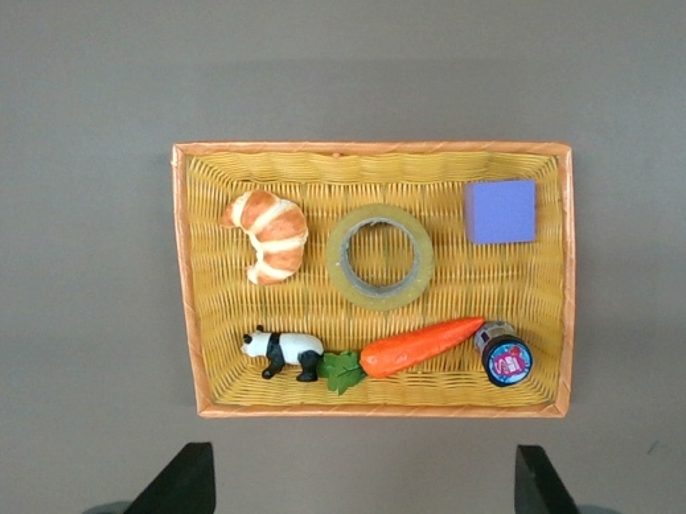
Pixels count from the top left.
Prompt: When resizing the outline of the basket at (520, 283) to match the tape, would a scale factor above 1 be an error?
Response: Yes

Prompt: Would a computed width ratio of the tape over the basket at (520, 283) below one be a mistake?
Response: No

